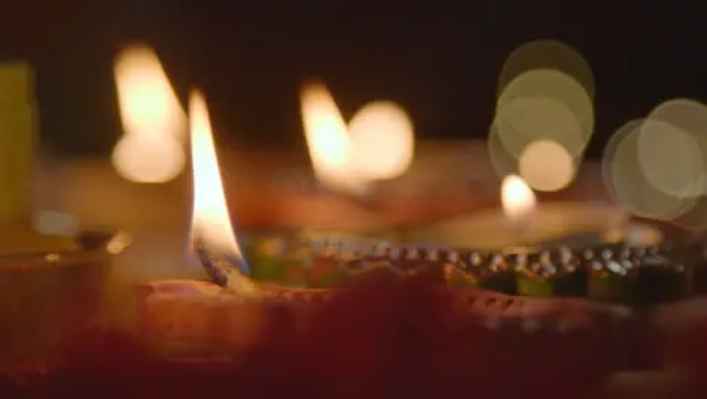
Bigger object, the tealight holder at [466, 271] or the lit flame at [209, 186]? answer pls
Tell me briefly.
The tealight holder, I'd say.
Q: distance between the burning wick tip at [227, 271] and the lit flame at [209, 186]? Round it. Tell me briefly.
Looks like 1 inch.
